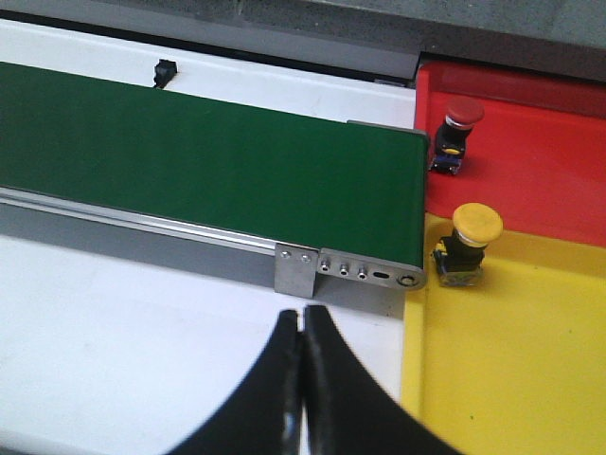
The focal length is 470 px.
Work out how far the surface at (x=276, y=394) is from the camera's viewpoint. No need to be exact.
Approximately 8 centimeters

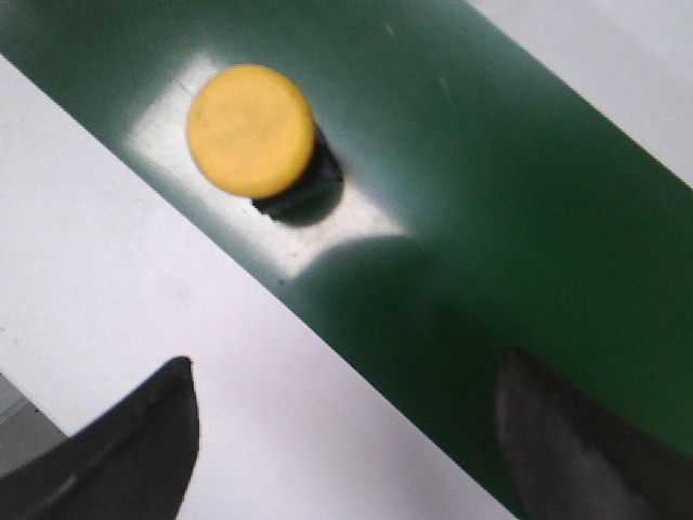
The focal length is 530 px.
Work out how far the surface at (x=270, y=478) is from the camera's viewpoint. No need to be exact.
Approximately 30 centimeters

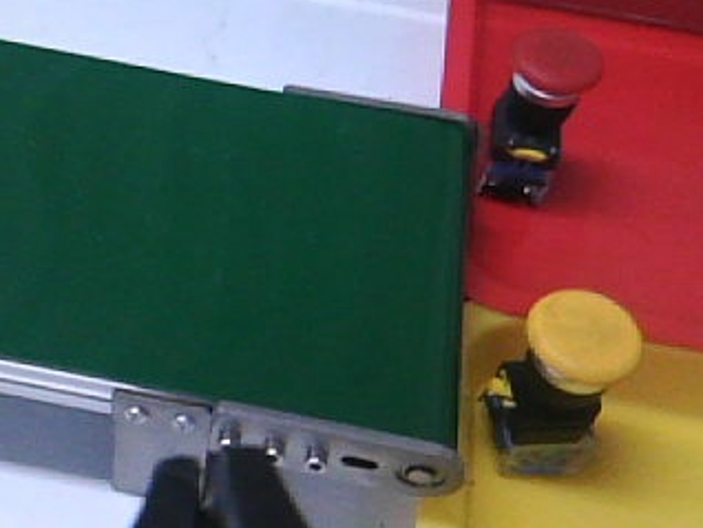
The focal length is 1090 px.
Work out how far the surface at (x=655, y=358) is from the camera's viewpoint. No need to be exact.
Approximately 44 centimeters

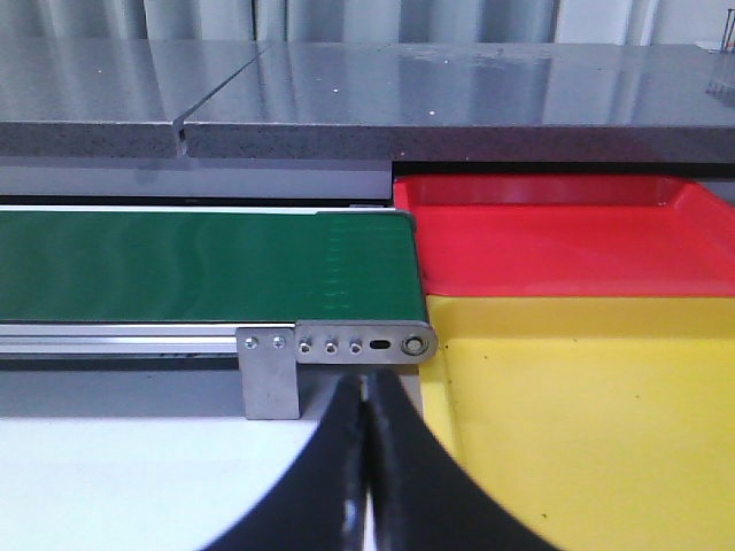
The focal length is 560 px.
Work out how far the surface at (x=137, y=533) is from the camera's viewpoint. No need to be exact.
Approximately 28 centimeters

